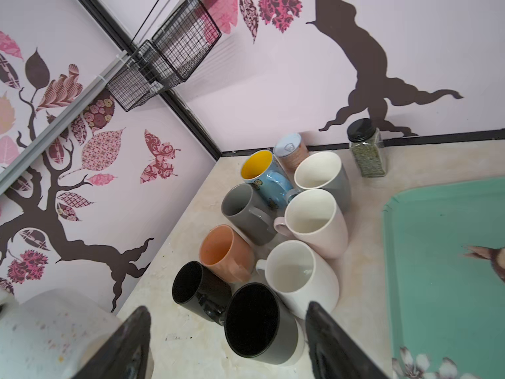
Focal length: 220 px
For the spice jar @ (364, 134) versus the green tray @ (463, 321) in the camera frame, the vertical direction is up.
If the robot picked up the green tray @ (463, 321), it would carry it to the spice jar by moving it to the left in the frame.
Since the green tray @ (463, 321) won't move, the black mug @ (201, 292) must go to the right in the image to meet it.
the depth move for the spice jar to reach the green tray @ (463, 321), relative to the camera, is closer
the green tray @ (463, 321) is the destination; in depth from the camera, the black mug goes closer
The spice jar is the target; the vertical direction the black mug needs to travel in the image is up.
